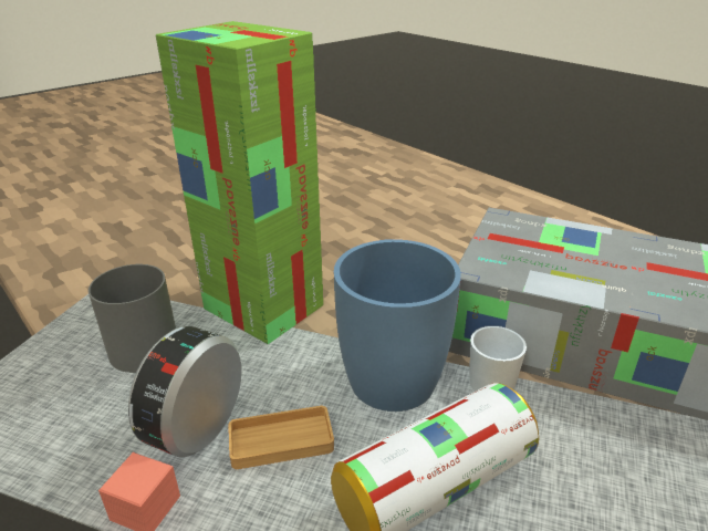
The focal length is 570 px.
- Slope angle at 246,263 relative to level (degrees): 90 degrees
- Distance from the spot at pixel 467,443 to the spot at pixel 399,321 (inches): 3.4 inches
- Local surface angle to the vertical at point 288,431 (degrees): 90 degrees
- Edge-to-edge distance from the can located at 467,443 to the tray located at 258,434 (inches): 1.4 inches
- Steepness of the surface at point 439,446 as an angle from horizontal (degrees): 18 degrees
